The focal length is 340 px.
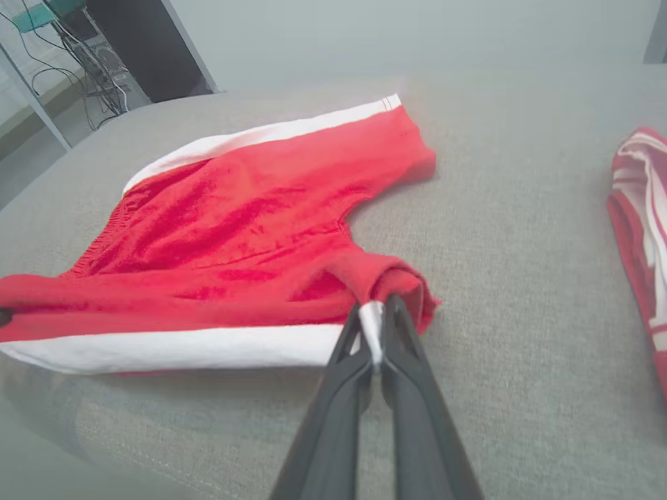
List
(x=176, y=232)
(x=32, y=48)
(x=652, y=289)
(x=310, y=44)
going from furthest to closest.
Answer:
(x=32, y=48) > (x=310, y=44) > (x=176, y=232) > (x=652, y=289)

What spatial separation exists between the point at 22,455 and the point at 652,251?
44.3cm

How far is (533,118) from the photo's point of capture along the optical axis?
30.6 cm

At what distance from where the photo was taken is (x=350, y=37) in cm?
73.4

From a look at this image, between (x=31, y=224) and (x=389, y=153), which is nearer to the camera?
(x=389, y=153)

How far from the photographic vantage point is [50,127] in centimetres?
137.8

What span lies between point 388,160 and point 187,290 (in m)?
0.191

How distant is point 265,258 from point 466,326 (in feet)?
0.488

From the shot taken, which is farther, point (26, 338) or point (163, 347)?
point (26, 338)

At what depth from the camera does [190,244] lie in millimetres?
295

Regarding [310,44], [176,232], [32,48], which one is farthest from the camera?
[32,48]

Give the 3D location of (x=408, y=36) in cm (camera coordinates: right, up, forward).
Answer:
(14.7, 41.5, 68.2)

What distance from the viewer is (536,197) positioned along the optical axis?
9.40 inches

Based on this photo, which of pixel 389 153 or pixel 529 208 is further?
pixel 389 153

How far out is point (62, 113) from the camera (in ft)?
5.867

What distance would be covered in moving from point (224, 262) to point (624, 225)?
27.9cm

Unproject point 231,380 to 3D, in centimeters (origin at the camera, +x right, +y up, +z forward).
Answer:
(-7.1, -9.1, 23.9)

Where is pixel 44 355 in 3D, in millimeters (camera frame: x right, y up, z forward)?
(-174, -64, 217)

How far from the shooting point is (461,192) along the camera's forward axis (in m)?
0.266

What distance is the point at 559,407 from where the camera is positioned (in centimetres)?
15.8

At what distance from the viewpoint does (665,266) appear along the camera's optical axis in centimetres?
15.8

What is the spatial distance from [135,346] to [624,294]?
27.6cm

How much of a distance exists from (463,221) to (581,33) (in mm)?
565
